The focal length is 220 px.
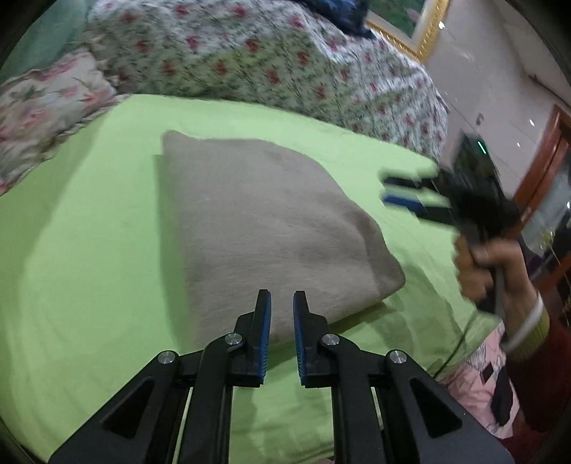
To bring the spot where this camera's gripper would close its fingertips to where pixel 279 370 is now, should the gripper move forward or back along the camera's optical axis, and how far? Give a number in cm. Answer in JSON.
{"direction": "forward", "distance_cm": 4.0}

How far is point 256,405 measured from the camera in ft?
0.470

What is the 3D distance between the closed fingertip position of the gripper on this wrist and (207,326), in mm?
55

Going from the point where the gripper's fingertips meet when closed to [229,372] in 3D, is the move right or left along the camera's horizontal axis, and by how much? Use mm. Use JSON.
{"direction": "left", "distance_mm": 17}

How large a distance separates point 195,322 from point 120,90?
2.057ft

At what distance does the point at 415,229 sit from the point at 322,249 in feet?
0.994

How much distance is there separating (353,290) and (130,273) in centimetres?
22.9

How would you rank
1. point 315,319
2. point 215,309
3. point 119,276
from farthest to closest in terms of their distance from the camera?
point 119,276 → point 215,309 → point 315,319

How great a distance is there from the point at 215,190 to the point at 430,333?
1.106 ft

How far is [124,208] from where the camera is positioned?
0.745 feet

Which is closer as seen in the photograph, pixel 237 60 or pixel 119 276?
pixel 119 276

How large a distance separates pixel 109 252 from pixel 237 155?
8.02 inches

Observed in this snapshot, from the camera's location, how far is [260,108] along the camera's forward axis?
1.700 ft

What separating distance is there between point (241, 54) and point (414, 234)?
58.4cm

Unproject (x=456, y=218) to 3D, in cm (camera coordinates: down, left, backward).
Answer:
(-2.6, -21.7, -21.0)

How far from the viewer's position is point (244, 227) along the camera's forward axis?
0.194 meters

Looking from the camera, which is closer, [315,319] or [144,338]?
[315,319]

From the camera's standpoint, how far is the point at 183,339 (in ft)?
0.533

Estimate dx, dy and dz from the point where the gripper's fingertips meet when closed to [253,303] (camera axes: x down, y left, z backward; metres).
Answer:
(0.012, 0.021, -0.028)

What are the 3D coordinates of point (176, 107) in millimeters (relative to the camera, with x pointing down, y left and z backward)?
(-309, 245, -406)

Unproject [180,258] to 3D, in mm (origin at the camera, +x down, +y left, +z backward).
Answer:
(19, 106, -215)

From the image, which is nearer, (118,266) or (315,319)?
(315,319)

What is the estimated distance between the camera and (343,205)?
0.930ft

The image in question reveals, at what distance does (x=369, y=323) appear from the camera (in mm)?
232

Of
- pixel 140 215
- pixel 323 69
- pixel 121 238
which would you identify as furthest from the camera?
pixel 323 69

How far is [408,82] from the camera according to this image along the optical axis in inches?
23.14

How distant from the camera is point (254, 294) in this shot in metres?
0.162
